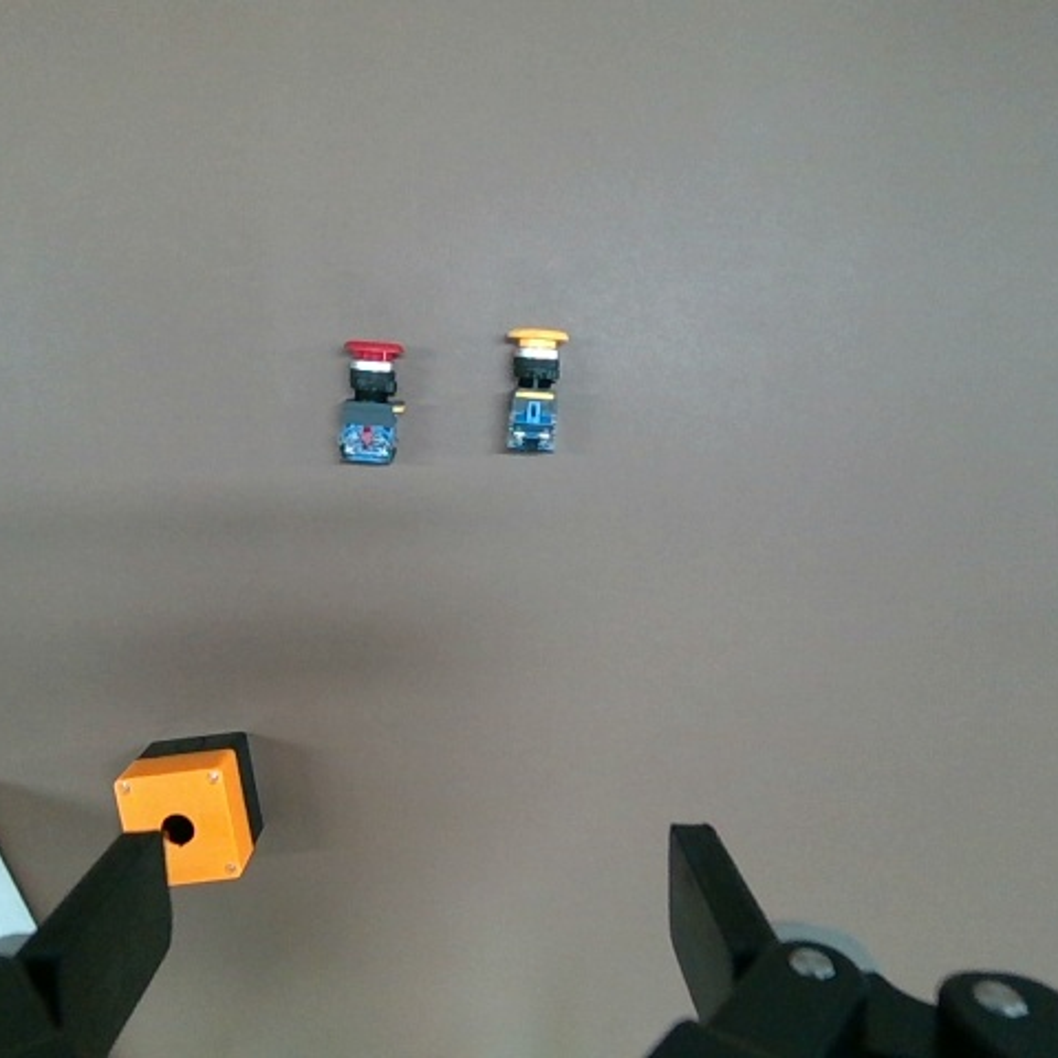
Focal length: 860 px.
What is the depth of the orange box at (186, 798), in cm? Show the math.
Physical span ≈ 9.8 cm
Endpoints: (176, 739), (201, 880)
Span in the image = √((201 − 176)² + (880 − 739)²) = 143 px
Distance = focal length × physical span / span in the image = 860 × 9.8 / 143 = 58.9 cm
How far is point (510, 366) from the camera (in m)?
0.568
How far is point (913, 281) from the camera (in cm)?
55.8
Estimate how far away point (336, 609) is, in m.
0.593
